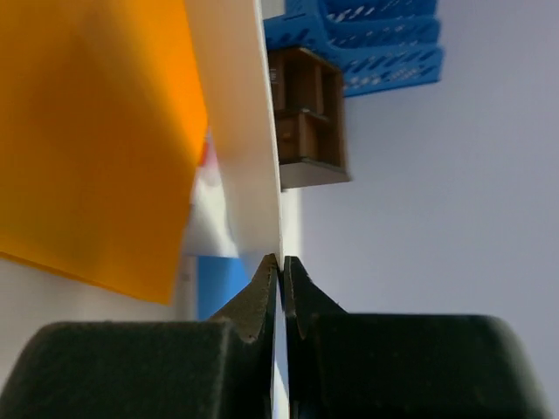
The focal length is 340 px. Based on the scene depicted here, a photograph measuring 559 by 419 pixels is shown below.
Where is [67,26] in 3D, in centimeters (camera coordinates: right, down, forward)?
(-13.8, -11.8, 21.6)

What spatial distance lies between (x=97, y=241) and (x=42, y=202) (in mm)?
43

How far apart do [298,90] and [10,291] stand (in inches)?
18.28

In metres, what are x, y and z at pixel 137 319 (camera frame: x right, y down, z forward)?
(-0.112, 0.083, 0.262)

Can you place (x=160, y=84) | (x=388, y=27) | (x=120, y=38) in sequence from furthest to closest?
1. (x=388, y=27)
2. (x=160, y=84)
3. (x=120, y=38)

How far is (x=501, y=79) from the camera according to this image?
0.699 metres

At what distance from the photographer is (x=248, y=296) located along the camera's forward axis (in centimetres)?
10.1

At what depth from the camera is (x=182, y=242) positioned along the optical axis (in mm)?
304

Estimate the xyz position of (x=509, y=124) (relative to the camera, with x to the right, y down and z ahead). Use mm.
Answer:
(450, -175, 678)

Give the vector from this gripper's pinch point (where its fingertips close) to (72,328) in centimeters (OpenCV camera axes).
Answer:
(-1.9, -1.1, -11.4)

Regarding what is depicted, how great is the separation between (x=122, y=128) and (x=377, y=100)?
2.109ft

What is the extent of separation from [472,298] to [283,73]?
0.524 m

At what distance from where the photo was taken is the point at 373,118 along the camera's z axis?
764mm

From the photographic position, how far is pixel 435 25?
1.798 ft

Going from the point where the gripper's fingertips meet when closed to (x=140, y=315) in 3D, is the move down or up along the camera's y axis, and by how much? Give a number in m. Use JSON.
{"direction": "down", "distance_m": 0.057}

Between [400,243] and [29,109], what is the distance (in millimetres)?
642

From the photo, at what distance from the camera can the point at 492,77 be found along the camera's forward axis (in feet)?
2.317

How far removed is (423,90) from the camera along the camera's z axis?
744mm

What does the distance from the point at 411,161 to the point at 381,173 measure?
6.6cm

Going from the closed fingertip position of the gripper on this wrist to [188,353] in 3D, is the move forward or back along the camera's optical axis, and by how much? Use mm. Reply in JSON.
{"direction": "back", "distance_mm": 116}

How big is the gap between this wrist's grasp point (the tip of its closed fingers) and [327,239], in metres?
0.600

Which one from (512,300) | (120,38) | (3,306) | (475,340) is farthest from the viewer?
(512,300)

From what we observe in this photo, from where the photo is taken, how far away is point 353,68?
0.592 metres

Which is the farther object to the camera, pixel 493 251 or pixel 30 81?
pixel 493 251

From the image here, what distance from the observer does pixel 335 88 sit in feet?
1.859

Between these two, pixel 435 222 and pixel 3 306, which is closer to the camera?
pixel 3 306

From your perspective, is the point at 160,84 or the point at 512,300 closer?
the point at 160,84
